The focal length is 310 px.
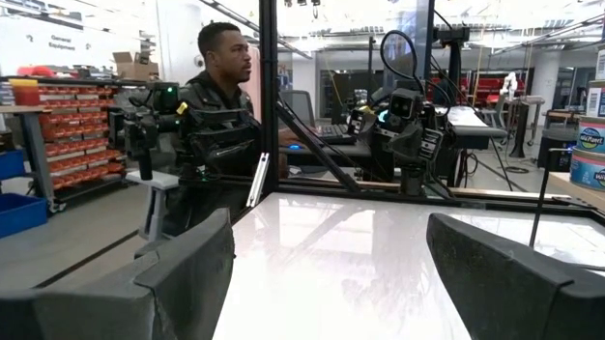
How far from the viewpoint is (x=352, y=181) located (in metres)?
0.793

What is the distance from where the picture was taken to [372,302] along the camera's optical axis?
39.6 cm

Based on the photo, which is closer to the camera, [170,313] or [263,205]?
[170,313]

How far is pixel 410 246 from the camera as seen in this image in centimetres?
54.6

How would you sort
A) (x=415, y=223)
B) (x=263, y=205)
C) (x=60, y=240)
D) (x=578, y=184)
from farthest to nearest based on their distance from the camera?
1. (x=60, y=240)
2. (x=263, y=205)
3. (x=415, y=223)
4. (x=578, y=184)

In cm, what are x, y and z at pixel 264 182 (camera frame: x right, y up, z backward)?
(-10.0, -3.2, -82.9)

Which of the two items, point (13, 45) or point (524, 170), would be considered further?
point (524, 170)

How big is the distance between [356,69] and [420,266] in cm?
423.0

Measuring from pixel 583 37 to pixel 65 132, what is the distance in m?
6.254

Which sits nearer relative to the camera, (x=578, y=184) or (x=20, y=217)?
(x=578, y=184)

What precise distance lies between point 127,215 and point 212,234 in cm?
305.2

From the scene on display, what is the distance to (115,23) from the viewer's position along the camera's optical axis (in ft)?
13.510

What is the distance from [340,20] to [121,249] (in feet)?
12.137

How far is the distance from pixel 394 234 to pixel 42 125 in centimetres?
345.3

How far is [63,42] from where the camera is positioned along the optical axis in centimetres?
383.6

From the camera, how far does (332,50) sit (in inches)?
173.17

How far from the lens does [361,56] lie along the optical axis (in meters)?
4.336

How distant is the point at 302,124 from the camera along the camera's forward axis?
80.6 cm

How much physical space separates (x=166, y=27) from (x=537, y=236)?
14.844 feet

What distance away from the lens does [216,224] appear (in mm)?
94

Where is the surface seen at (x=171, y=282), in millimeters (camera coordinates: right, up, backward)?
(-28, -24, -67)

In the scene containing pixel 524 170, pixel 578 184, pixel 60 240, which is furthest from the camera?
pixel 524 170

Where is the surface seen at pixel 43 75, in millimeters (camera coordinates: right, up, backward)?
(-2603, 946, -3153)
